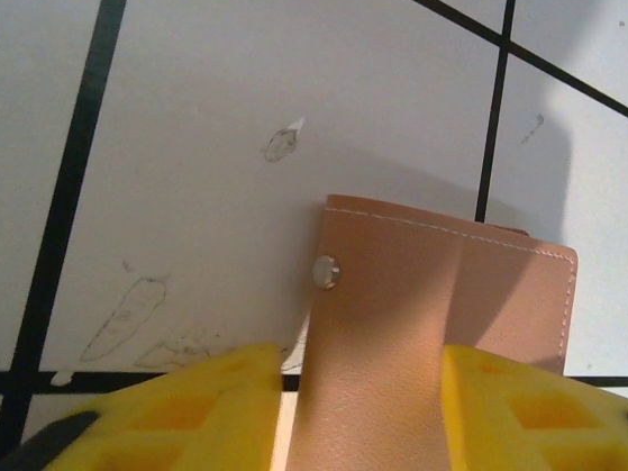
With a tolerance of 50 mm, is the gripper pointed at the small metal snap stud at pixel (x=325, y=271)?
yes

